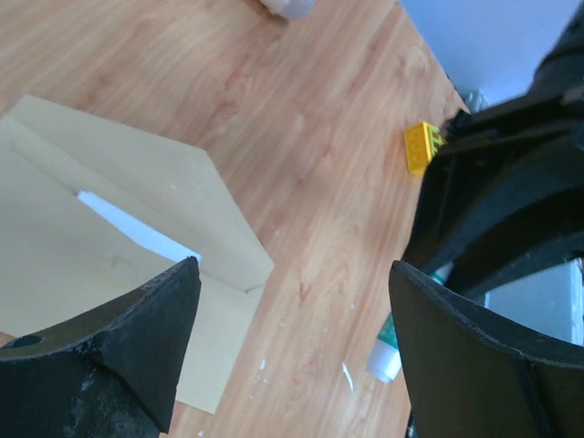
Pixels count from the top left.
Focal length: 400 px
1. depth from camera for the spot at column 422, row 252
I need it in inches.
8.4 inches from the camera.
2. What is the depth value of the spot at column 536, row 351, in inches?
I'd estimate 2.7 inches.
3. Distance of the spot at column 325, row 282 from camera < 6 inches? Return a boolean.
false
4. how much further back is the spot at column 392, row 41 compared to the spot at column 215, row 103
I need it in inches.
It's 9.1 inches farther away.
